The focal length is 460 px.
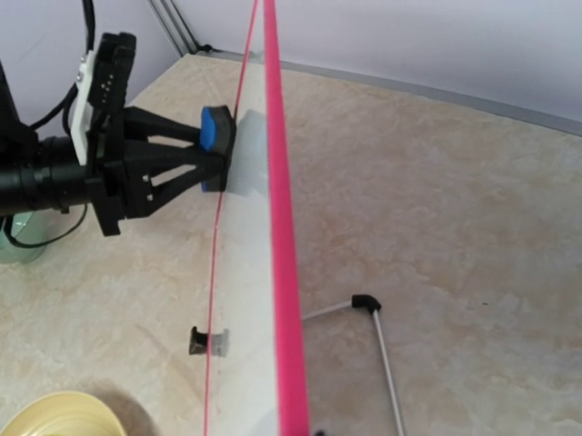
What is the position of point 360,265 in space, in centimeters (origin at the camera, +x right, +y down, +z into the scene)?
(6.7, 4.3, 41.5)

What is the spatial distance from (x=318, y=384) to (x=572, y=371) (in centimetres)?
19.2

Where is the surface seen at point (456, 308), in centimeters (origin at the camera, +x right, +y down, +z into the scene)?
(13.6, 7.2, 35.5)

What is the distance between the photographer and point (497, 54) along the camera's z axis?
1.495ft

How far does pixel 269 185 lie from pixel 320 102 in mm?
477

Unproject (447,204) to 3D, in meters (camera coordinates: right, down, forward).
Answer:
(0.151, -0.012, 0.421)

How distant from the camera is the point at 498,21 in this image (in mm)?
425

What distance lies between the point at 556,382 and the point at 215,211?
38.5cm

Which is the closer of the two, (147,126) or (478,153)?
(147,126)

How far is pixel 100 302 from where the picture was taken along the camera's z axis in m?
0.51

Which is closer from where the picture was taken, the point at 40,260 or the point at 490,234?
the point at 490,234

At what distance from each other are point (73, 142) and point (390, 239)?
0.934ft

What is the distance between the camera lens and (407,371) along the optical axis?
1.108 ft

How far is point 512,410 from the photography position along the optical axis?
0.956ft

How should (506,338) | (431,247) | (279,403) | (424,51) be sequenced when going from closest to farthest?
1. (279,403)
2. (506,338)
3. (431,247)
4. (424,51)

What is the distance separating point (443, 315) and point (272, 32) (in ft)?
0.84

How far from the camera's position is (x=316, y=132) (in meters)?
0.56

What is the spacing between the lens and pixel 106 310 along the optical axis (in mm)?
494

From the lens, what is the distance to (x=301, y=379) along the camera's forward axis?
0.323ft

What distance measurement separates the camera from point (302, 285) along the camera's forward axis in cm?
42.3

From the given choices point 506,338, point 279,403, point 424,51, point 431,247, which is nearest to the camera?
point 279,403

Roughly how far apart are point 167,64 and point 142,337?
63.0cm

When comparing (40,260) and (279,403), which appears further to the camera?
(40,260)
